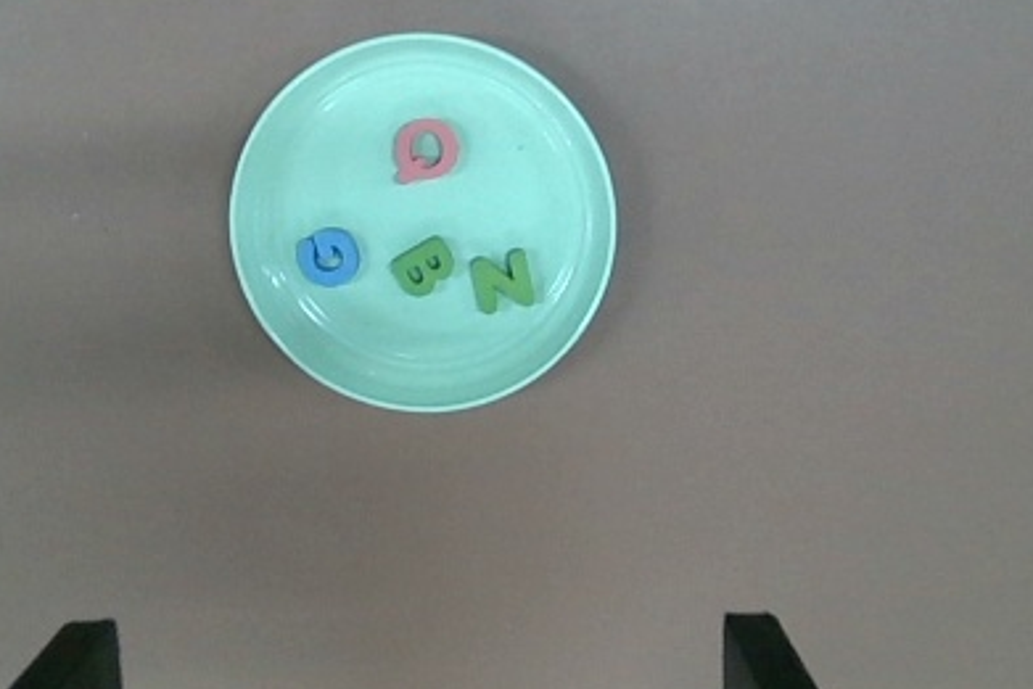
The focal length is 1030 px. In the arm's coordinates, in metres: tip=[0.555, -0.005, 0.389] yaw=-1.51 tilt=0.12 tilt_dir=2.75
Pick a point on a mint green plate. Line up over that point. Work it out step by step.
Mint green plate: at (527, 186)
Spot straight below the gripper: (500, 211)
Error right in the picture ~ 0.014 m
Error up in the picture ~ 0.013 m
Picture right, in the arm's axes = (cos(yaw), sin(yaw)) = (cos(-1.51), sin(-1.51)) = (0.061, -0.998)
Picture up, in the arm's axes = (-sin(yaw), cos(yaw)) = (0.998, 0.061)
Move = error right * picture right + error up * picture up = 0.014 * (0.061, -0.998) + 0.013 * (0.998, 0.061) = (0.014, -0.013) m
New position = tip + move = (0.555, -0.005) + (0.014, -0.013) = (0.569, -0.018) m
Distance to move = sqrt(0.014**2 + (-0.013)**2) = 0.019 m
Lined up already (within 0.02 m)? 0.019 < 0.02, so yes
